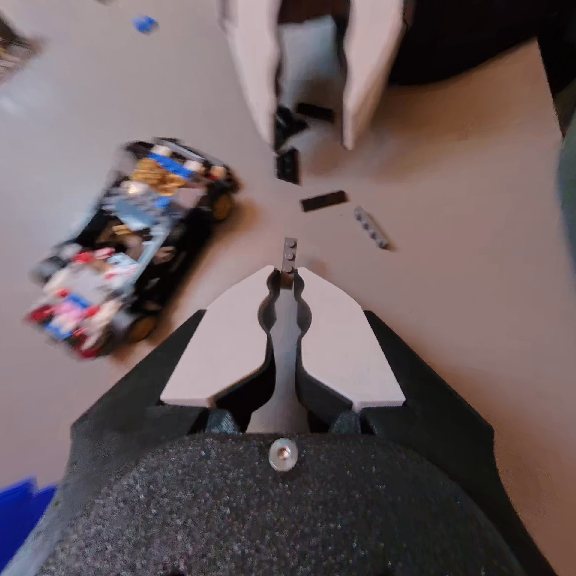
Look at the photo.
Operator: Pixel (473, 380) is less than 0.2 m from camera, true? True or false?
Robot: True
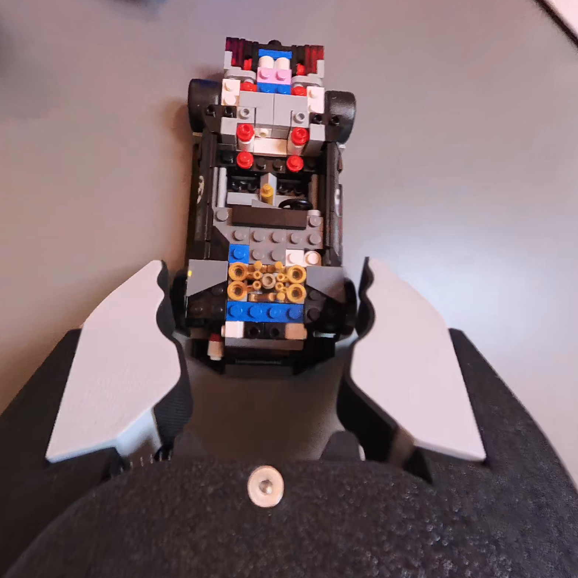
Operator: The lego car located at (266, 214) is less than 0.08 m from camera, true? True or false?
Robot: False
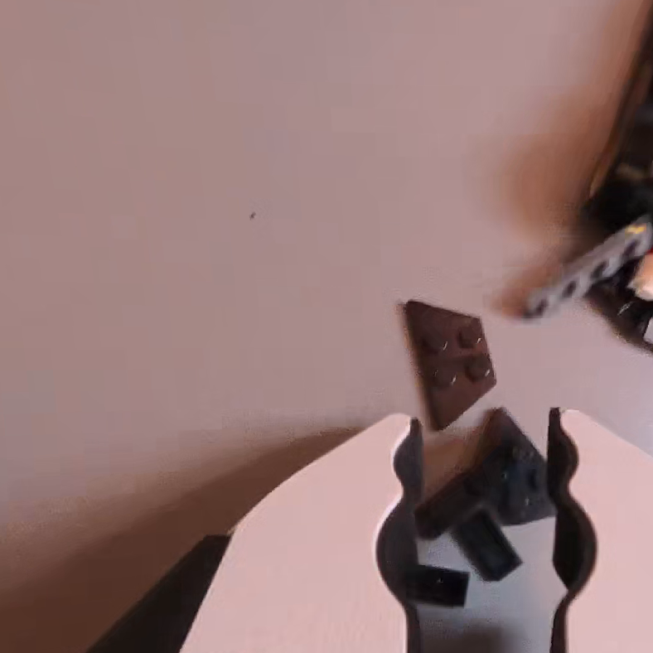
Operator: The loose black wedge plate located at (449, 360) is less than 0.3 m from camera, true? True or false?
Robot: True
